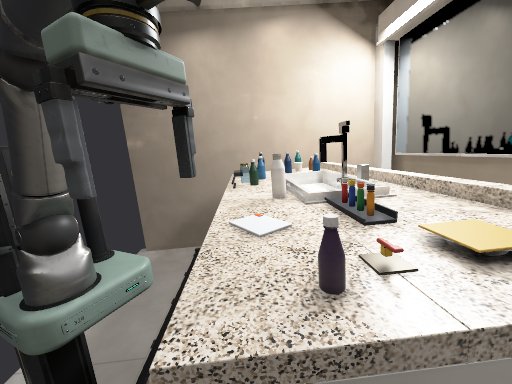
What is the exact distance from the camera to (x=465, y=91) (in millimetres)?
1776

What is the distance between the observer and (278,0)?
2.390 m

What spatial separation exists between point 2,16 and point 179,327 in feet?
1.646

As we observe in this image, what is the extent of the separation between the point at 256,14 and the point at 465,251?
2921mm

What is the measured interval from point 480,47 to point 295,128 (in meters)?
1.610

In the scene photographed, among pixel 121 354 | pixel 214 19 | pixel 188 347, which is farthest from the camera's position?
pixel 214 19

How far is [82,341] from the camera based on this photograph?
0.742 m

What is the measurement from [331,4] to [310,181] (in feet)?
7.157

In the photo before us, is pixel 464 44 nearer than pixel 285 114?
Yes

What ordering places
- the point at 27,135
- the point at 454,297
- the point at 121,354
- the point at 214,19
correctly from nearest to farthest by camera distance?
the point at 454,297 → the point at 27,135 → the point at 121,354 → the point at 214,19

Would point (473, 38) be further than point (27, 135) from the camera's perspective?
Yes

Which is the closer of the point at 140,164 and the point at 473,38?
the point at 473,38

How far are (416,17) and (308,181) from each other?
1.841 meters

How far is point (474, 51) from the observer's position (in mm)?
1684

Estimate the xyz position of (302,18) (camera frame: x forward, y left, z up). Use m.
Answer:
(2.511, -0.519, 1.936)

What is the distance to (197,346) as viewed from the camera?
0.959ft

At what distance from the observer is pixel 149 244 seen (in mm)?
2870

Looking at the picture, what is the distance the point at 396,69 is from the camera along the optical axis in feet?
8.657

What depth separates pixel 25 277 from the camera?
50.8 cm

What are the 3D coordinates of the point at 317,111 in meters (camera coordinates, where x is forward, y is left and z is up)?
(2.702, -0.738, 0.967)

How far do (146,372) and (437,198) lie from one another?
5.381ft

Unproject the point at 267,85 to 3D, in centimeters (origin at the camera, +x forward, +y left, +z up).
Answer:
(261.5, -13.4, 123.8)

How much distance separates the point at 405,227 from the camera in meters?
0.625
